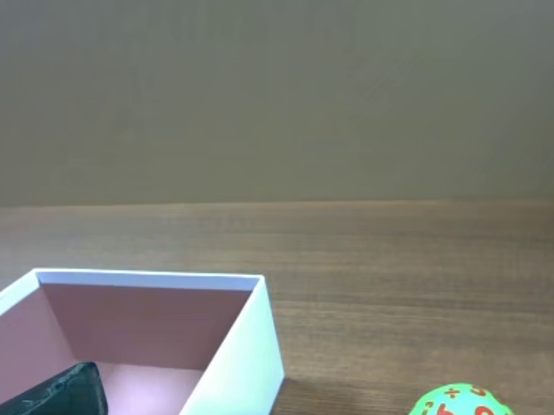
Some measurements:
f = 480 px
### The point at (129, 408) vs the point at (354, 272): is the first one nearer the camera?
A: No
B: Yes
B

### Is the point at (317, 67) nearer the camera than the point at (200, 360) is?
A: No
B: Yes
A

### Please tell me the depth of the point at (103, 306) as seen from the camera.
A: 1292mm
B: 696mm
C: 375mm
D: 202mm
C

